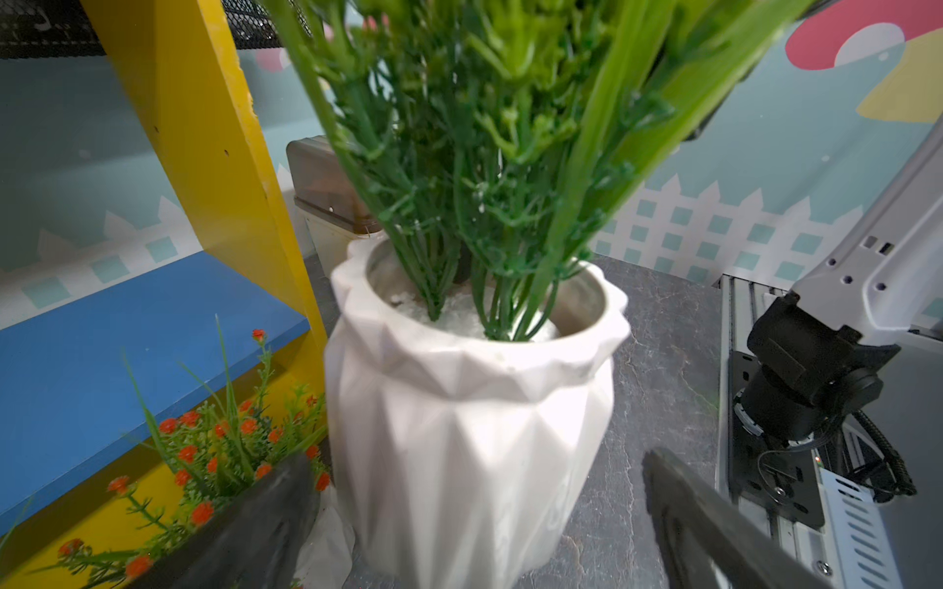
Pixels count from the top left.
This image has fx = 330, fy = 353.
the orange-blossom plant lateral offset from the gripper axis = left by 14 centimeters
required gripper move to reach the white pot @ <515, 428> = right by 1 centimeter; up by 3 centimeters; back by 1 centimeter
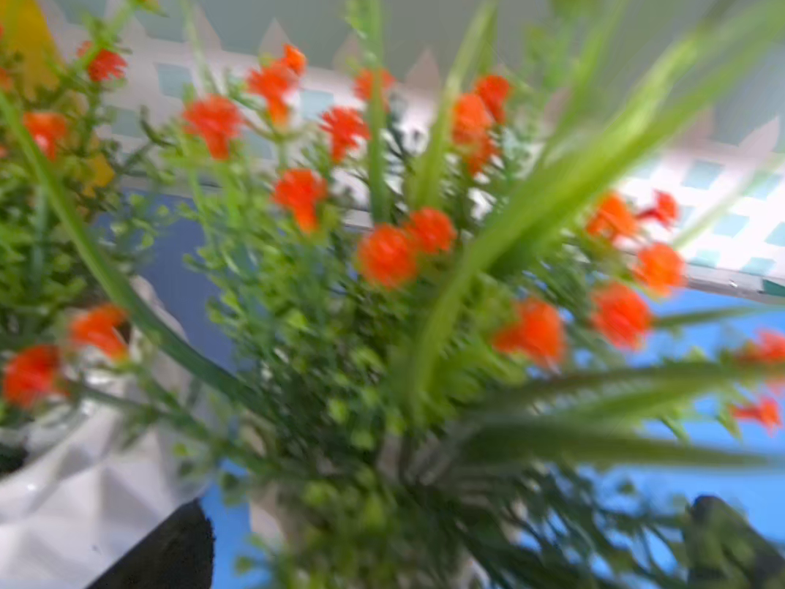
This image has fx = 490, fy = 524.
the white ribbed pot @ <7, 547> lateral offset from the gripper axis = left by 11 centimeters
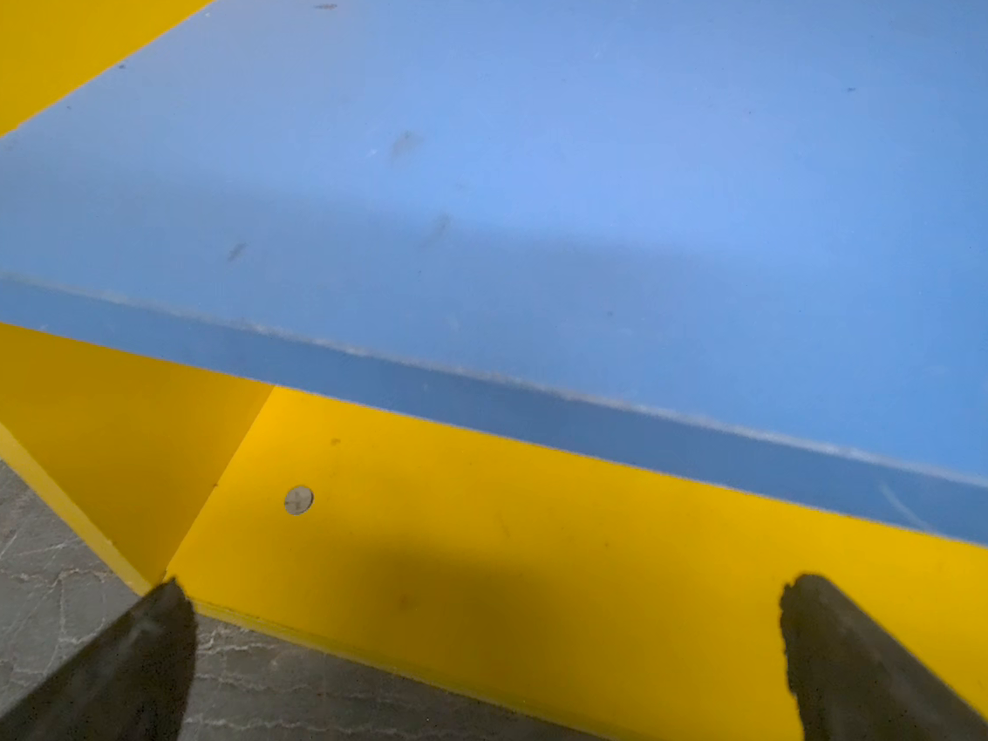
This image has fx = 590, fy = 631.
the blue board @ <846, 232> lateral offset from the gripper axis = right by 6 centimeters
